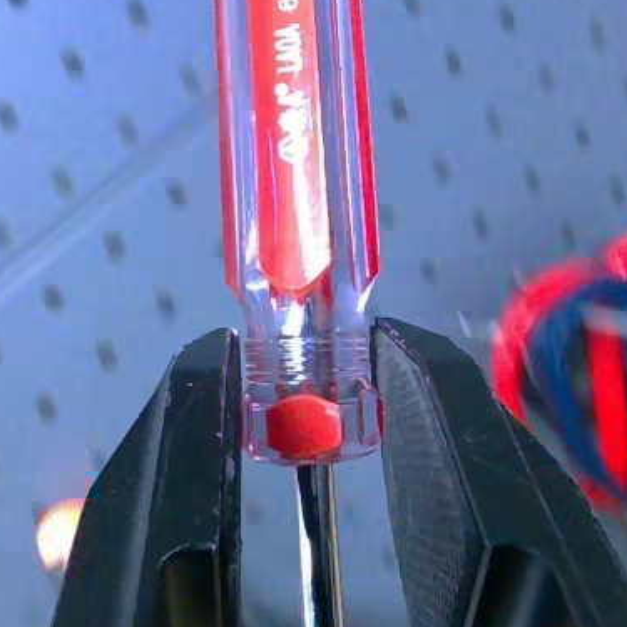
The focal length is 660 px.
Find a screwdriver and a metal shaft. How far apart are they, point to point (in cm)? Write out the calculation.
Screwdriver: at (296, 126), depth ≈ 10.4 cm
Metal shaft: at (318, 525), depth ≈ 10.2 cm
Offset in the image plane ≈ 6.3 cm
Depth offset = 10.4 − 10.2 = 0.2 cm
Total distance = √(offset in the image plane² + depth offset²) = √(6.3² + 0.2²) = 6.3 cm
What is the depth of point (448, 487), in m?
0.066
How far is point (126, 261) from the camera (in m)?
0.214
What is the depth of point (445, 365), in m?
0.084
